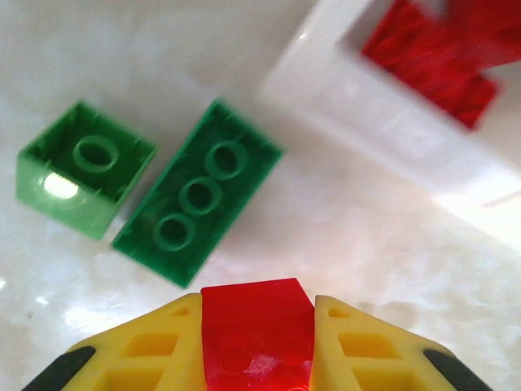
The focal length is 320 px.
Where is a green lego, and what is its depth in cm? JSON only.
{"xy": [78, 171], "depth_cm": 10.6}
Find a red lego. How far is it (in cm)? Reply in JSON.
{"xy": [257, 323], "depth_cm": 7.9}
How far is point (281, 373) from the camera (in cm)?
7.9
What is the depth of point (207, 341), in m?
0.079
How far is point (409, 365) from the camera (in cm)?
5.9
